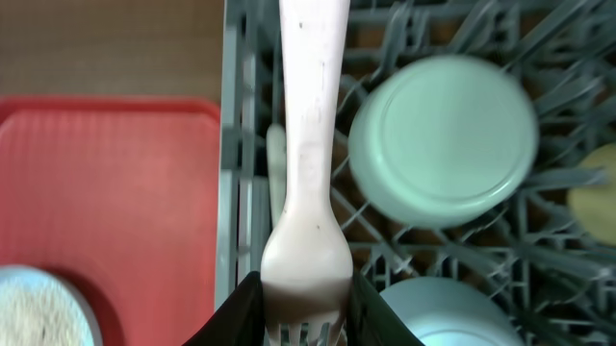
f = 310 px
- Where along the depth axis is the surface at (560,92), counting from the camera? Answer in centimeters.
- 25.1 centimetres.
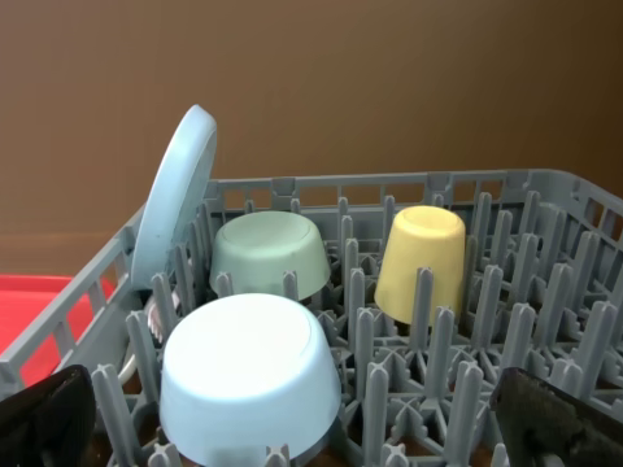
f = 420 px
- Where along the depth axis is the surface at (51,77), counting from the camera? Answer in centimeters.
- 55.4 centimetres.
